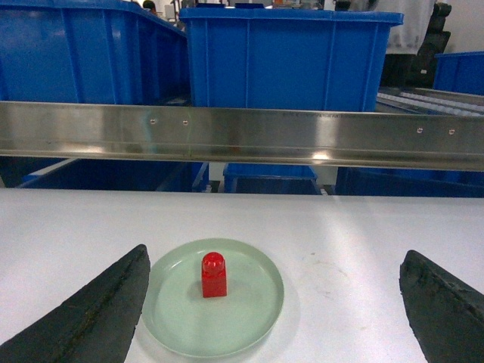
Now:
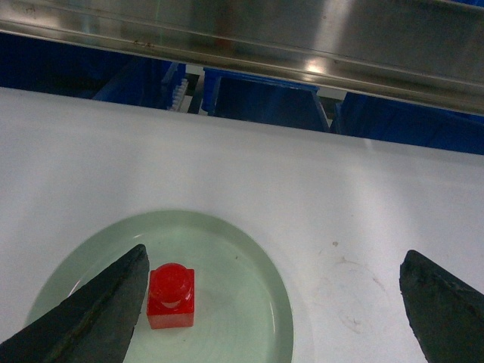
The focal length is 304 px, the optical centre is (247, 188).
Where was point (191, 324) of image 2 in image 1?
[225, 295]
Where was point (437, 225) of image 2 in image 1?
[386, 240]
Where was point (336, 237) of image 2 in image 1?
[314, 250]
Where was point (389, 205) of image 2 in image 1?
[351, 231]
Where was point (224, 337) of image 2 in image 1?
[245, 301]
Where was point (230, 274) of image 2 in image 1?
[246, 271]
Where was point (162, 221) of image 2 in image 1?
[204, 247]
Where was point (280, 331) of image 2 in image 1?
[278, 296]
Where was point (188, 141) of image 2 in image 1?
[215, 207]
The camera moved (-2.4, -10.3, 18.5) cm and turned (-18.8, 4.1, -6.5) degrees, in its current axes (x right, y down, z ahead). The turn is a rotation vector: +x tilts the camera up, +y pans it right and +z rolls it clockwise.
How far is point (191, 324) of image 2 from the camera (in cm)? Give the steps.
In image 1: (225, 295)
Lens distortion: small
Corrected for the turn = (225, 295) rotated by (18.8, -4.1, 6.5) degrees = (199, 188)
Parallax in y = 188 - 324 = -136 px
Pixels from centre = 188 - 188 = 0 px
Depth = (focal length * move down - pixels from centre * move ahead) / parallax = (304 * (-10.3) - 0 * 18.5) / (-136) = (-3131.2 - 0) / (-136) = -3131.2 / (-136) = 23.0 cm
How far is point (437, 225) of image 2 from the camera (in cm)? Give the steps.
In image 1: (386, 240)
Lens distortion: small
Corrected for the turn = (386, 240) rotated by (18.8, -4.1, 6.5) degrees = (358, 153)
Parallax in x = 358 - 437 = -79 px
Pixels from centre = 358 - 247 = 111 px
Depth = (focal length * move right - pixels from centre * move ahead) / parallax = (304 * (-2.4) - 111 * 18.5) / (-79) = (-729.6 - 2053.5) / (-79) = -2783.1 / (-79) = 35.2 cm
